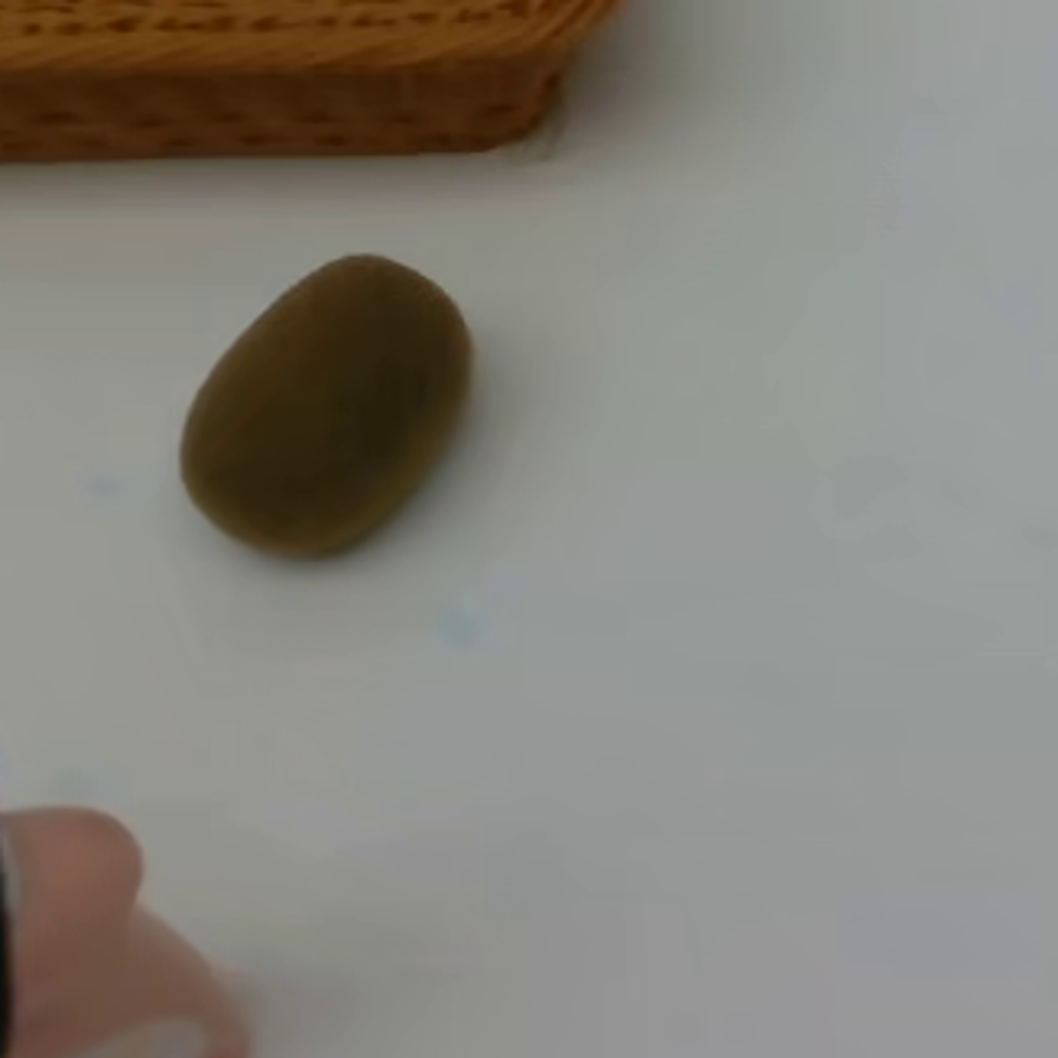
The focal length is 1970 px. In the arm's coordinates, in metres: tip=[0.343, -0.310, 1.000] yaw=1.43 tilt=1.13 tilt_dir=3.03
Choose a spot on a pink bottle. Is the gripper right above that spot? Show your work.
Pink bottle: pixel (111, 965)
Going straight down, the gripper lands: below the image
Offset right in the image ≈ -0.100 m
Offset up in the image ≈ 0.090 m
Image right, in the arm's axes = (cos(yaw), sin(yaw)) = (cos(1.43), sin(1.43)) = (0.140, 0.990)
Image up, in the arm's axes = (-sin(yaw), cos(yaw)) = (-0.990, 0.140)
Move = offset right × image right + offset up × image up = -0.100 × (0.140, 0.990) + 0.090 × (-0.990, 0.140) = (-0.103, -0.086) m
Goal = tip + move = (0.343, -0.310) + (-0.103, -0.086) = (0.240, -0.396) m
Distance to move = √((-0.103)² + (-0.086)²) = 0.134 m
Lined up (within 0.02 m)? 0.134 ≥ 0.02, so no
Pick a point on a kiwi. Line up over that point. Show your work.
Kiwi: pixel (329, 410)
Going straight down, the gripper lands: below the image
Offset right in the image ≈ -0.077 m
Offset up in the image ≈ 0.228 m
Image right, in the arm's axes = (cos(yaw), sin(yaw)) = (cos(1.43), sin(1.43)) = (0.140, 0.990)
Image up, in the arm's axes = (-sin(yaw), cos(yaw)) = (-0.990, 0.140)
Move = offset right × image right + offset up × image up = -0.077 × (0.140, 0.990) + 0.228 × (-0.990, 0.140) = (-0.237, -0.044) m
Goal = tip + move = (0.343, -0.310) + (-0.237, -0.044) = (0.106, -0.354) m
Distance to move = √((-0.237)² + (-0.044)²) = 0.241 m
Lined up before moving (within 0.02 m)? 0.241 ≥ 0.02, so no
